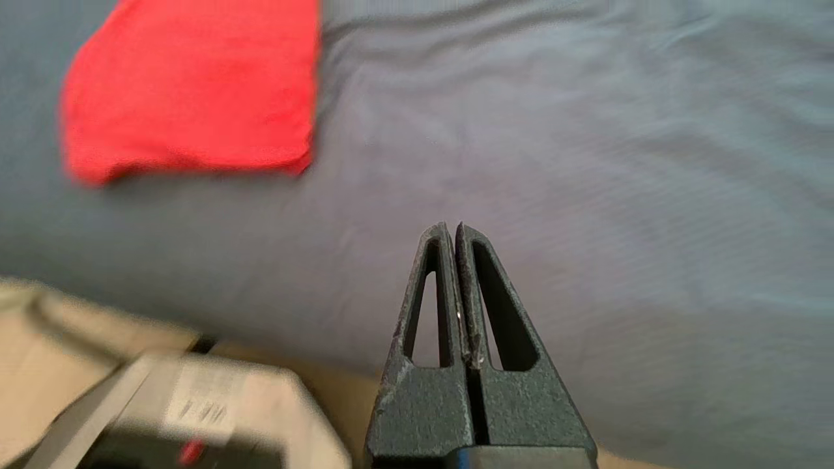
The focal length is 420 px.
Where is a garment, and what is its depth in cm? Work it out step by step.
Pixel: (196, 84)
Edges: (61, 93), (316, 93)
Apparent size = 316 - 61 = 255 px
Real size ≈ 23.0 cm
Distance = focal length × real size / apparent size = 420 × 23.0 / 255 = 37.9 cm
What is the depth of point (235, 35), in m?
0.38
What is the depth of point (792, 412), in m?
0.29
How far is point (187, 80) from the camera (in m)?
0.37
